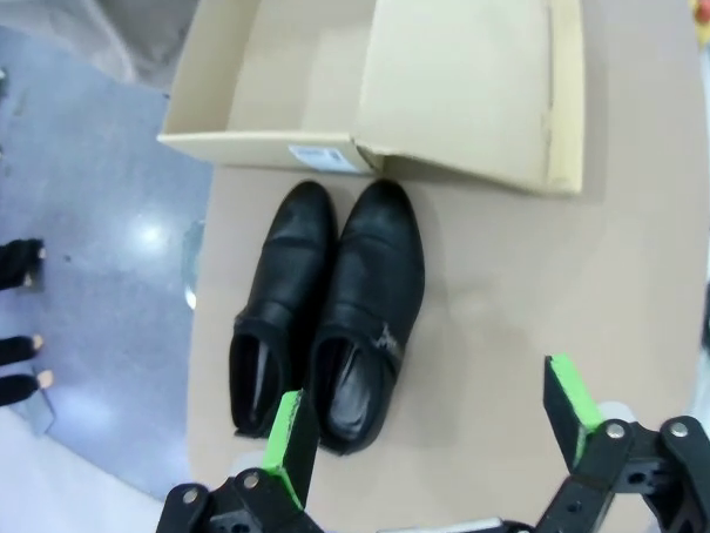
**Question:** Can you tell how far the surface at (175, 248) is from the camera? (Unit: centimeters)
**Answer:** 159.7

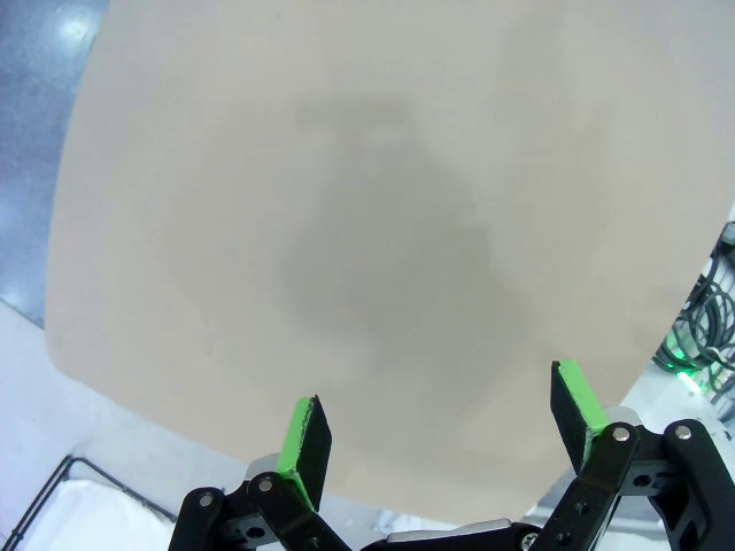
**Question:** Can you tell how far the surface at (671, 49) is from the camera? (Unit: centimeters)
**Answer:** 25.1

